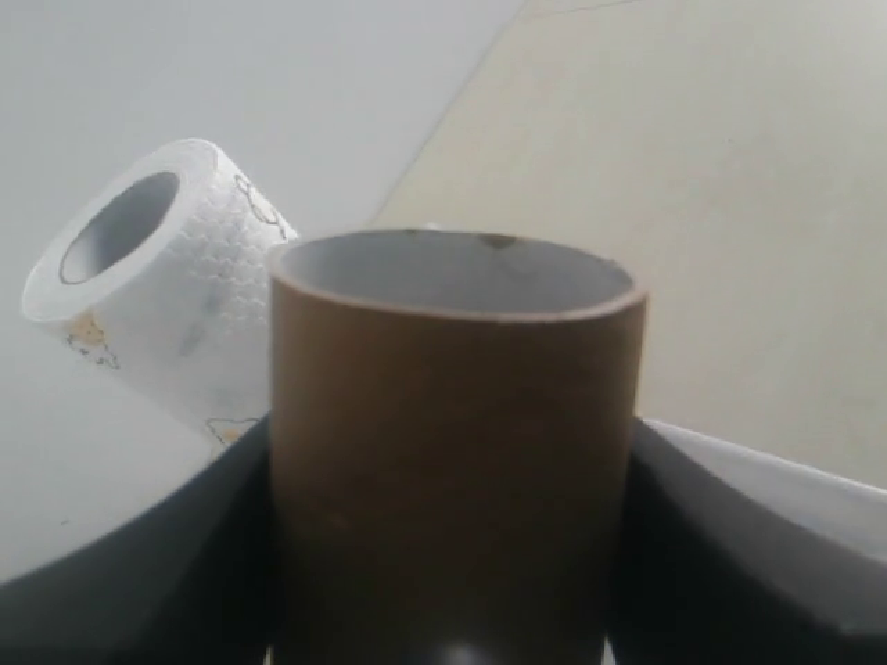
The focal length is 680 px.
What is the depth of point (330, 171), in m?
0.546
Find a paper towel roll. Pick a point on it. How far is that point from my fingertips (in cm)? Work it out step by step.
Where the fingertips would meet: pixel (450, 483), depth ≈ 12.0 cm
Paper towel roll: pixel (148, 284), depth ≈ 20.2 cm
Forward = object depth - fingertip depth = 20.2 - 12.0 = 8.2 cm
Right of the fingertips ≈ -8.7 cm
Down from the fingertips ≈ -3.7 cm
Total distance = √(forward² + right² + down²) = √(8.2² + (-8.7)² + (-3.7)²) = 12.5 cm
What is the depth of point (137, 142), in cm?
42.7
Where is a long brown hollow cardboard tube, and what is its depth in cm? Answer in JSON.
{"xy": [496, 414], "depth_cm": 8.3}
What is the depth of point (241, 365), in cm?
22.6
